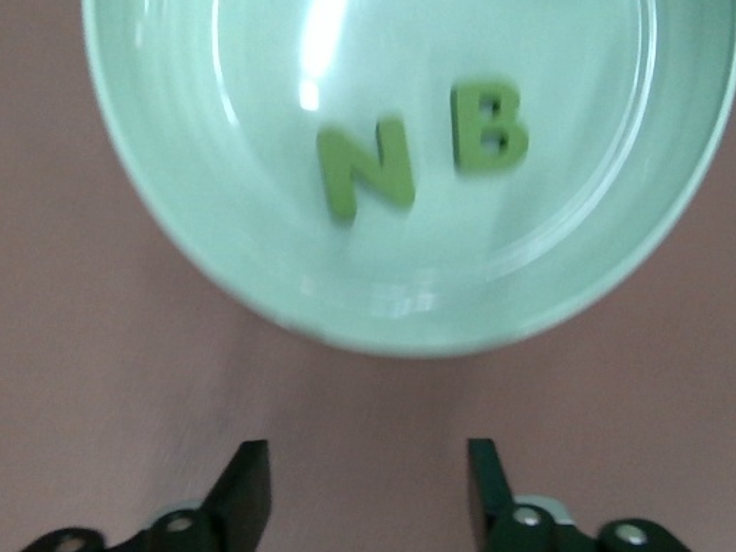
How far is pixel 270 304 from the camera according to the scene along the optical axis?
0.177 m

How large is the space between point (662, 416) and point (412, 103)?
164mm

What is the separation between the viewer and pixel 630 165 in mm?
189

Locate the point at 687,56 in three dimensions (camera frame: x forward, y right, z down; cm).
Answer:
(17.6, 10.7, -7.3)

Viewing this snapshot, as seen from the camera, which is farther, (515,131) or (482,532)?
(515,131)

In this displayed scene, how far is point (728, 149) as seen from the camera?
20.0 centimetres

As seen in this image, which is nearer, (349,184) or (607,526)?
(607,526)

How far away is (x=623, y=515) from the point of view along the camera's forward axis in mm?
236

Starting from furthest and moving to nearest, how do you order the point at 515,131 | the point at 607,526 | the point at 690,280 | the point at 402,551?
the point at 402,551
the point at 690,280
the point at 515,131
the point at 607,526

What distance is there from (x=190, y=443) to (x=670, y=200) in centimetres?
19.4

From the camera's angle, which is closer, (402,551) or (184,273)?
(184,273)

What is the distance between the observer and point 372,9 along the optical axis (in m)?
0.180

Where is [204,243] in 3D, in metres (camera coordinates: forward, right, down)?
(0.174, -0.050, -0.010)

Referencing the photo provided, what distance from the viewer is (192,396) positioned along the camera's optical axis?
8.31 inches

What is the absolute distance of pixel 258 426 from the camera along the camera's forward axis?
21.5 centimetres

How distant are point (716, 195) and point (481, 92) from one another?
0.103 metres

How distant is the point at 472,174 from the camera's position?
194 mm

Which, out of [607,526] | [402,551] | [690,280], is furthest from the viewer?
[402,551]

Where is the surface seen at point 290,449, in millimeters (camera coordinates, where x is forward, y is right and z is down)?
(219, -30, 67)

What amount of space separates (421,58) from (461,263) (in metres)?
0.072

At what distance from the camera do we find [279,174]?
0.624 ft

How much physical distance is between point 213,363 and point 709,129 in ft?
0.624

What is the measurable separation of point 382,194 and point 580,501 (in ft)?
0.513
